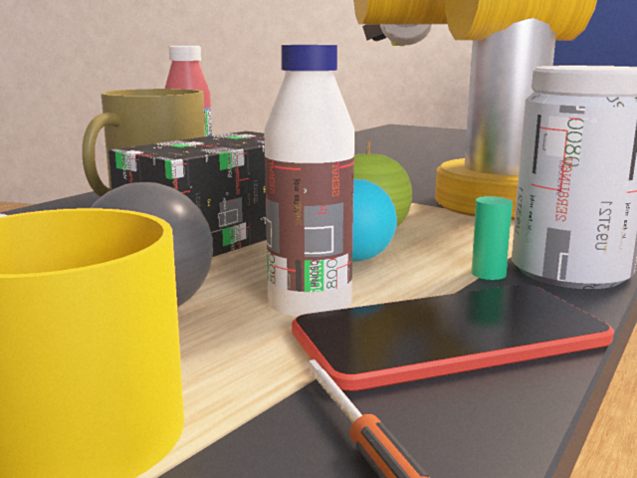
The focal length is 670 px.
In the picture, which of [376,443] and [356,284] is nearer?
[376,443]

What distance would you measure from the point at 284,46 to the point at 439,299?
0.16 meters

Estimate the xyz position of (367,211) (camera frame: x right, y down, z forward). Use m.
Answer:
(0.032, -0.018, 0.434)

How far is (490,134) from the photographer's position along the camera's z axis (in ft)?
1.90

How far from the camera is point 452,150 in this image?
93.5cm

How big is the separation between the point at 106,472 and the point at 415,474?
0.342ft

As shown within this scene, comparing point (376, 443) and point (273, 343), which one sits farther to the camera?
point (273, 343)

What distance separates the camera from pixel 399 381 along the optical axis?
0.977ft

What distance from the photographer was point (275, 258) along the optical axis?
0.37 metres

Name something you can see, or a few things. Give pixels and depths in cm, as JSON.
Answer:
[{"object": "cylinder", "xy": [491, 237], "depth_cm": 42.2}, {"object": "jar", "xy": [578, 177], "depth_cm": 39.4}, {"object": "phone", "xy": [444, 335], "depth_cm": 33.0}, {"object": "bottle", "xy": [309, 186], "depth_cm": 35.0}]

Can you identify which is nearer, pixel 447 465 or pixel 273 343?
pixel 447 465

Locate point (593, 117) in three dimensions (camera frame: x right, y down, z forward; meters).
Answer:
(0.158, -0.070, 0.382)

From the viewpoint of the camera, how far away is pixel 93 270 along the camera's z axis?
20.7 centimetres

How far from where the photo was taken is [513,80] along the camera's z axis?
55.9 cm

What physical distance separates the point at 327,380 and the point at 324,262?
9.3 centimetres

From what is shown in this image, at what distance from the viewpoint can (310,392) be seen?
29.4cm

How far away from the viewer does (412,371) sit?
11.75 inches

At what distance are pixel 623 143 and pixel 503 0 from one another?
7.87 inches
